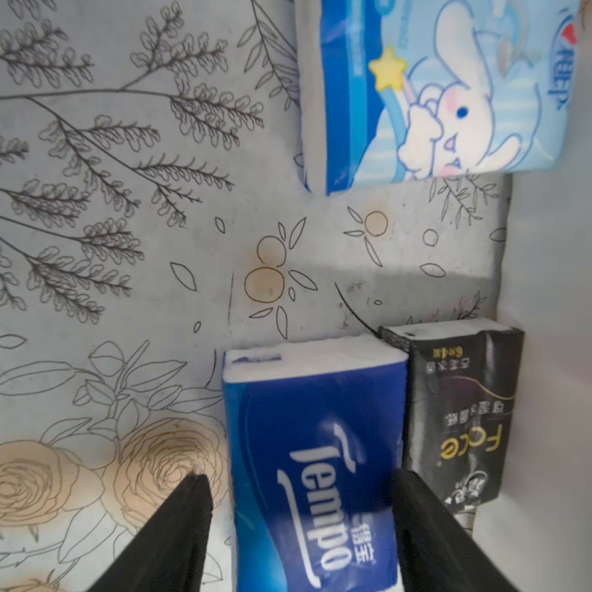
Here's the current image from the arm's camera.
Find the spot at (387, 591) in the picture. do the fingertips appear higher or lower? higher
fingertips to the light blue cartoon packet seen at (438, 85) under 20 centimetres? yes
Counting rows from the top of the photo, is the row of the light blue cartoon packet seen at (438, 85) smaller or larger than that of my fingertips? smaller
